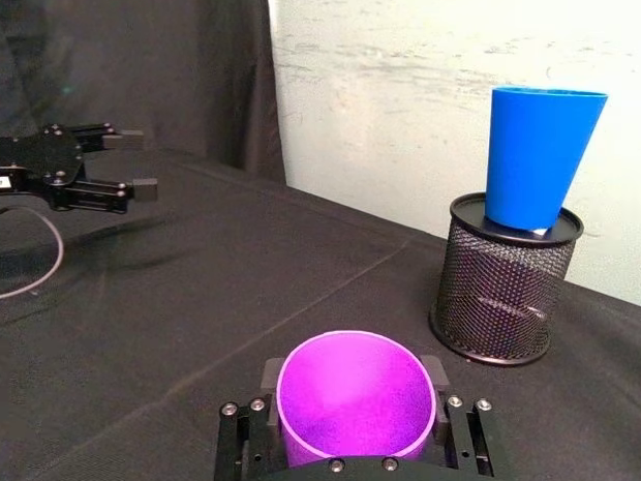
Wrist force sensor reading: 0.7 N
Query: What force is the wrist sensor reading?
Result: The wrist force sensor reads 0.7 N.
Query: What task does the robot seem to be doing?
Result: Moving or stacking cups
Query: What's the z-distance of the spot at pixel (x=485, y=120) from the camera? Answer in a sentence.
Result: The depth at the spot at pixel (x=485, y=120) is 655 millimeters.
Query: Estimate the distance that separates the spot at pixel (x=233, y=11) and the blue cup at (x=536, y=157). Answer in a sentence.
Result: The segment joining the spot at pixel (x=233, y=11) and the blue cup at (x=536, y=157) has a length of 786 millimeters.
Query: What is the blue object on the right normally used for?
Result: It is normally used for holding drinks.
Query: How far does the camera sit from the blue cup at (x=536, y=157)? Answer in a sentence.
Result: Measured from the camera, the blue cup at (x=536, y=157) is 233 millimeters away.
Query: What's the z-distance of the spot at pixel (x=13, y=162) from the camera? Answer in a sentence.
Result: The range from the camera to the spot at pixel (x=13, y=162) is 300 millimeters.
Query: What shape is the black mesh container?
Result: A cylinder
